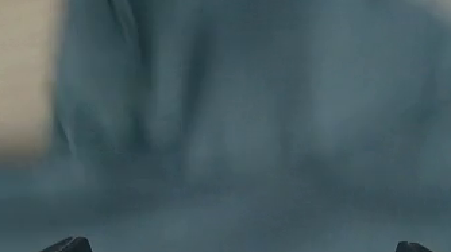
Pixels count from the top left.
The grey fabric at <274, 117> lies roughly 81 mm from the fingertips.
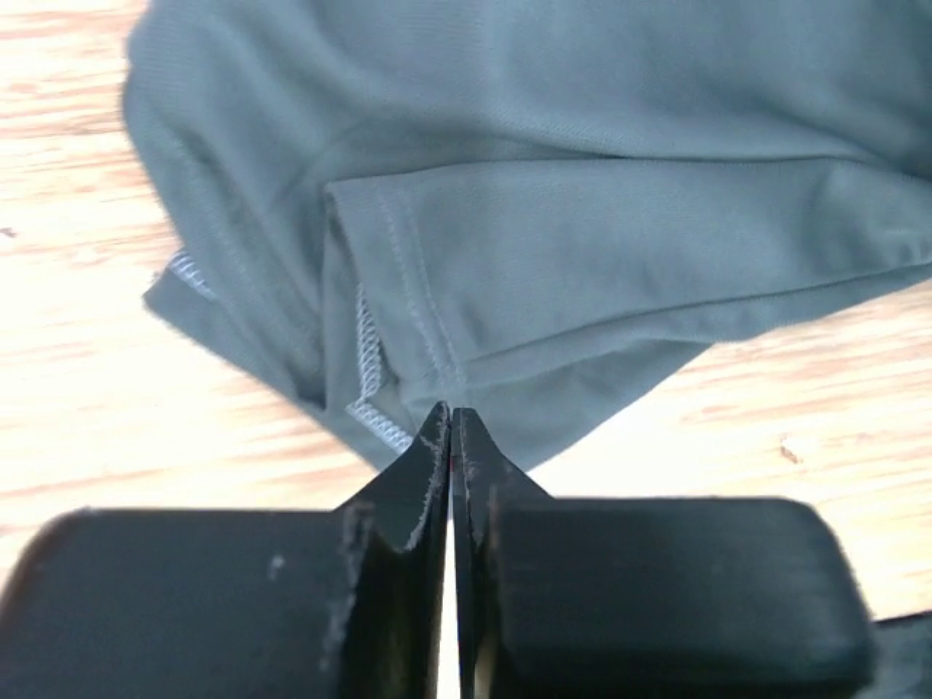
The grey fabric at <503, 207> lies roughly 85 mm from the fingertips.
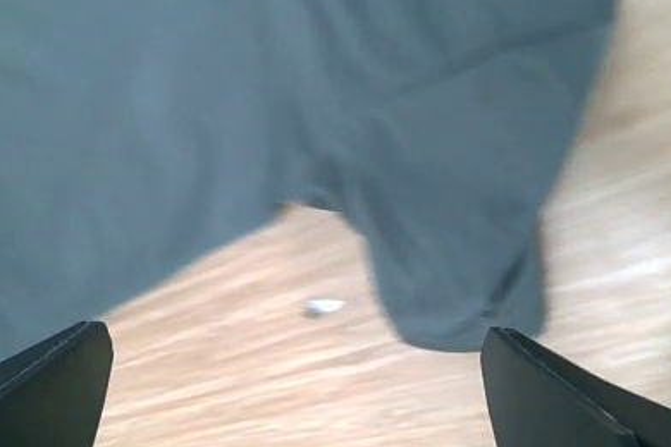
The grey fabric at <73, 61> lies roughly 270 mm from the fingertips.
